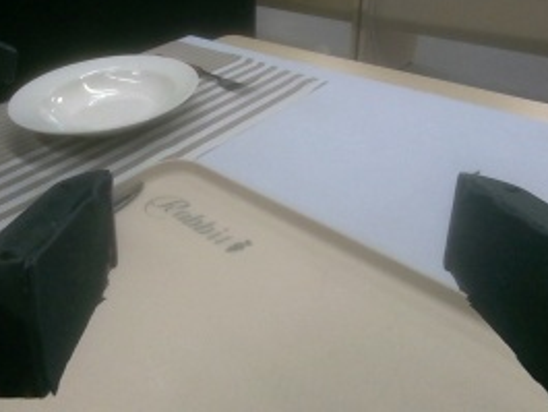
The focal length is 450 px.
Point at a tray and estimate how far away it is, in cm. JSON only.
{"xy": [267, 309], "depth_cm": 28.2}
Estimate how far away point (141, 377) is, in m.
0.250
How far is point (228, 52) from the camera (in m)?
0.683
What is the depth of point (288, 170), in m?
0.418
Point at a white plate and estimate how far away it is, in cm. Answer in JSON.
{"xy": [100, 92], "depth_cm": 56.2}
